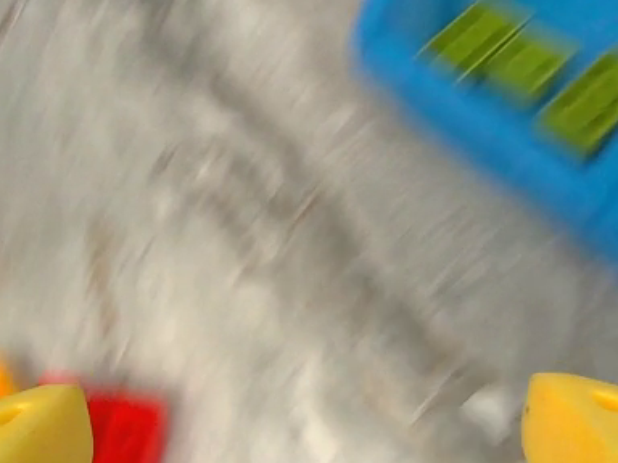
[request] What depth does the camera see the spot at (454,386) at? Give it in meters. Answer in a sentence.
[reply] The camera is separated from the spot at (454,386) by 0.293 m.
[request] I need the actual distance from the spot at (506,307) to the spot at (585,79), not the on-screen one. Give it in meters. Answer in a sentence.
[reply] Measured in 3D, the distance from the spot at (506,307) to the spot at (585,79) is 0.132 m.
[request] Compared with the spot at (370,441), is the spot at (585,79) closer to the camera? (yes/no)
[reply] No.
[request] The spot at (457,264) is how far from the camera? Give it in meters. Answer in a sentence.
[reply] The z-distance from the camera to the spot at (457,264) is 0.320 m.
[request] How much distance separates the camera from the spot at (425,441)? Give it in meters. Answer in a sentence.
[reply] The z-distance from the camera to the spot at (425,441) is 0.284 m.
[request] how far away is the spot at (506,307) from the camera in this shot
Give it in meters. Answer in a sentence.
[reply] The photo places the spot at (506,307) at a depth of 0.308 m.
